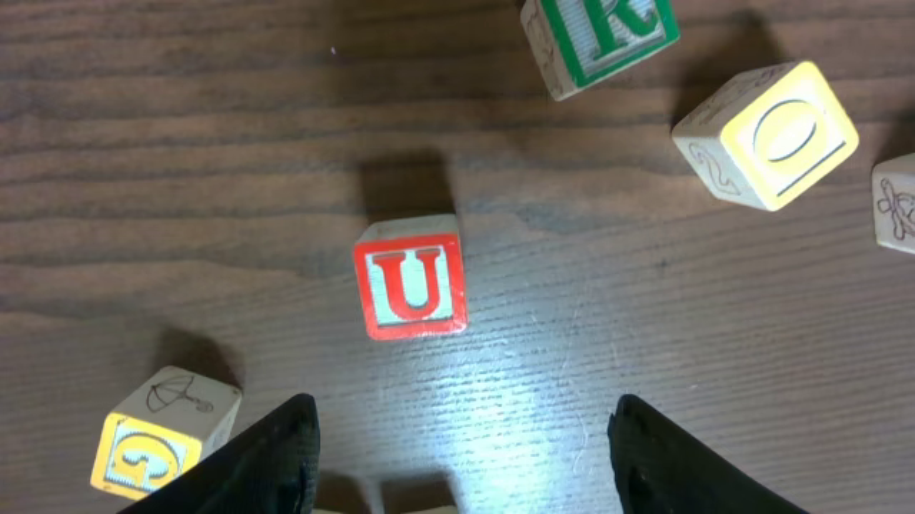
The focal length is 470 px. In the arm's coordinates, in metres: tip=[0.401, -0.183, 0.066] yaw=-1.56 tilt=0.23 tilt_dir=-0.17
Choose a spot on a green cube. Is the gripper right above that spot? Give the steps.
Green cube: pixel (592, 36)
Spot straight below the gripper: (452, 337)
Error right in the image ≈ 0.035 m
Error up in the image ≈ 0.083 m
Image right, in the arm's axes = (cos(yaw), sin(yaw)) = (cos(-1.56), sin(-1.56)) = (0.011, -1.000)
Image up, in the arm's axes = (-sin(yaw), cos(yaw)) = (1.000, 0.011)
Move = error right · image right + error up · image up = 0.035 · (0.011, -1.000) + 0.083 · (1.000, 0.011) = (0.083, -0.034) m
Goal = tip + move = (0.401, -0.183) + (0.083, -0.034) = (0.484, -0.217) m
Distance to move = √(0.083² + (-0.034)²) = 0.090 m
Lined up (within 0.02 m)? 0.090 ≥ 0.02, so no
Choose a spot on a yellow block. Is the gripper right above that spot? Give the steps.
Yellow block: pixel (145, 456)
Spot straight below the gripper: (452, 337)
Error right in the image ≈ -0.097 m
Error up in the image ≈ -0.041 m
Image right, in the arm's axes = (cos(yaw), sin(yaw)) = (cos(-1.56), sin(-1.56)) = (0.011, -1.000)
Image up, in the arm's axes = (-sin(yaw), cos(yaw)) = (1.000, 0.011)
Move = error right · image right + error up · image up = -0.097 · (0.011, -1.000) + (-0.041) · (1.000, 0.011) = (-0.042, 0.097) m
Goal = tip + move = (0.401, -0.183) + (-0.042, 0.097) = (0.359, -0.086) m
Distance to move = √((-0.042)² + 0.097²) = 0.106 m
Lined up (within 0.02 m)? 0.106 ≥ 0.02, so no
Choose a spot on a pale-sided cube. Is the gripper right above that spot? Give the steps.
Pale-sided cube: pixel (767, 136)
Spot straight below the gripper: (452, 337)
Error right in the image ≈ 0.084 m
Error up in the image ≈ 0.059 m
Image right, in the arm's axes = (cos(yaw), sin(yaw)) = (cos(-1.56), sin(-1.56)) = (0.011, -1.000)
Image up, in the arm's axes = (-sin(yaw), cos(yaw)) = (1.000, 0.011)
Move = error right · image right + error up · image up = 0.084 · (0.011, -1.000) + 0.059 · (1.000, 0.011) = (0.060, -0.083) m
Goal = tip + move = (0.401, -0.183) + (0.060, -0.083) = (0.461, -0.266) m
Distance to move = √(0.060² + (-0.083)²) = 0.102 m
Lined up (within 0.02 m)? 0.102 ≥ 0.02, so no
